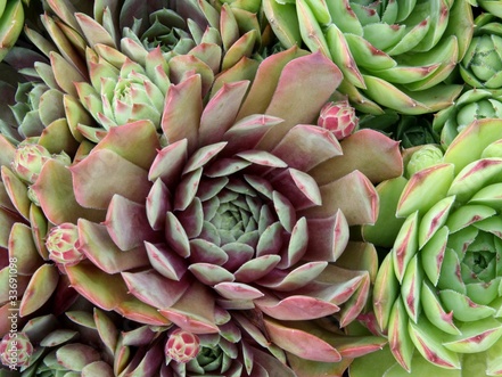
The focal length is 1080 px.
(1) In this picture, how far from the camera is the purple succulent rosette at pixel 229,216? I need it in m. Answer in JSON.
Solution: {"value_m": 0.296}
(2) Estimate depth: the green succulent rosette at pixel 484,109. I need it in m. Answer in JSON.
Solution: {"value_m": 0.323}
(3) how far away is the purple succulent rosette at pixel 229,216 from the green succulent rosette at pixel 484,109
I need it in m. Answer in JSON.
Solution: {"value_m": 0.086}
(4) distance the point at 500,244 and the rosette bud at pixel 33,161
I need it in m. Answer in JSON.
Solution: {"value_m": 0.132}
